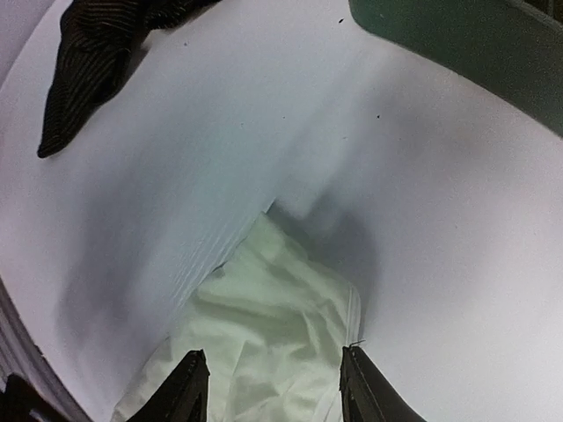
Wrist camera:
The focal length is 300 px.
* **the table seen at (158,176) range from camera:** 20.3 cm.
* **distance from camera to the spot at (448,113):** 15.7 cm.
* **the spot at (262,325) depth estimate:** 16.7 cm.
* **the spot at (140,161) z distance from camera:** 20.9 cm.
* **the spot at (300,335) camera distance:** 16.2 cm.
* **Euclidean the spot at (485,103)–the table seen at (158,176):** 22.5 cm.
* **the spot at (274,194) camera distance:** 18.0 cm.
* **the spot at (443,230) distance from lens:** 15.3 cm.
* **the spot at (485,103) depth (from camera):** 15.1 cm.
